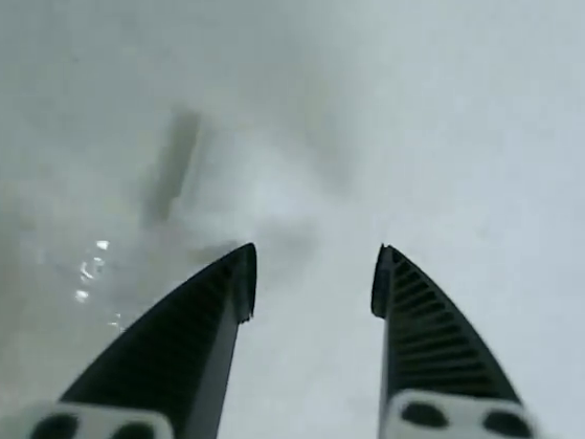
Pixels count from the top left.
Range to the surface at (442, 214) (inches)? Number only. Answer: 6
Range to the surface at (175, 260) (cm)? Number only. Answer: 14
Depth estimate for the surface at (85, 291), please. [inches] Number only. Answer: 6
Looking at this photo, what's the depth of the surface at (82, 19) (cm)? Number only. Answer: 12
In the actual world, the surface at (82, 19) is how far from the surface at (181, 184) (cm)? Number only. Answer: 5
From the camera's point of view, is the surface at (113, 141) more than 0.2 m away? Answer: No.
